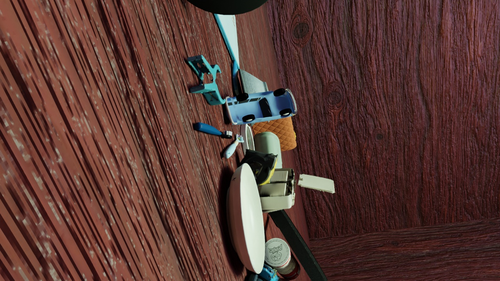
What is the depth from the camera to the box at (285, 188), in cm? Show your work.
Edges: (259, 195), (333, 180)
True size parallel to the image plane ≈ 16.0 cm
Apparent size = √((333 − 259)² + (195 − 180)²) = 76 px
Focal length ≈ 360 px
Depth = focal length × true size ÷ apparent size = 360 × 16.0 ÷ 76 = 75.8 cm
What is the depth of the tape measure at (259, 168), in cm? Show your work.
Edges: (240, 163), (274, 171)
True size parallel to the image plane ≈ 7.0 cm
Apparent size = √((274 − 240)² + (171 − 163)²) = 35 px
Depth = focal length × true size ÷ apparent size = 360 × 7.0 ÷ 35 = 72.0 cm
